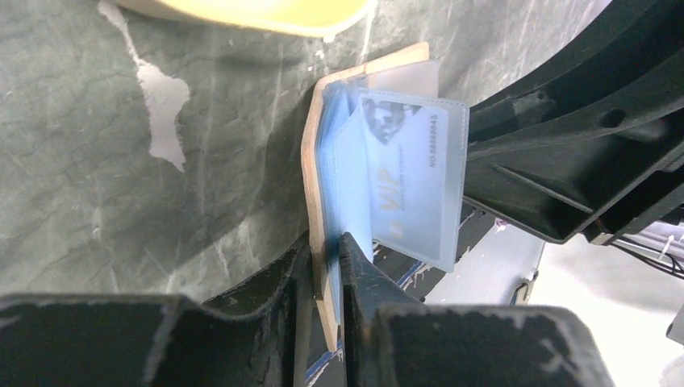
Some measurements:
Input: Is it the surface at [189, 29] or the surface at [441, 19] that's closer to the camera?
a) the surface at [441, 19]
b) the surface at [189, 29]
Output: b
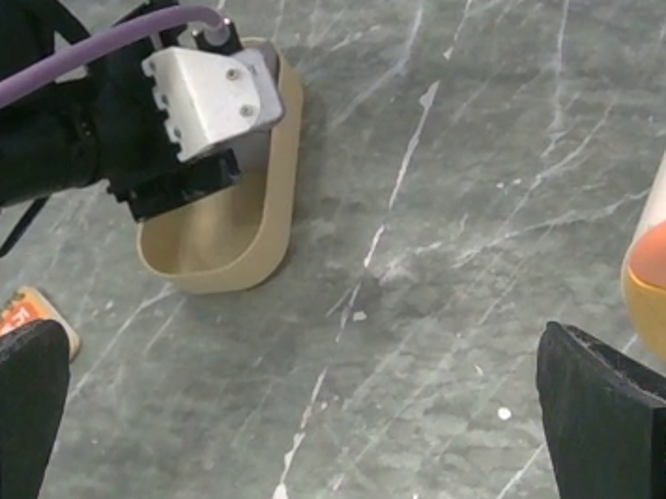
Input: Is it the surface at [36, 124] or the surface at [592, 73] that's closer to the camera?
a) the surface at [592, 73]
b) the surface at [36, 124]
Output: b
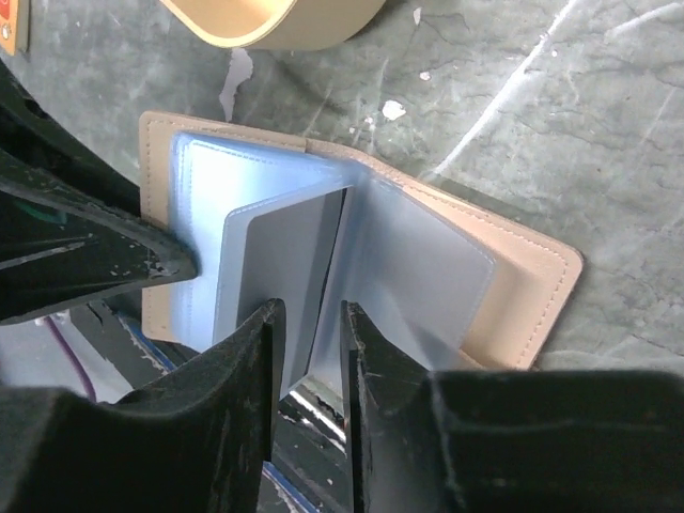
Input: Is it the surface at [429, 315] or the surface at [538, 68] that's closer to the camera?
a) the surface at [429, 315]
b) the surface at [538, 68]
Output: b
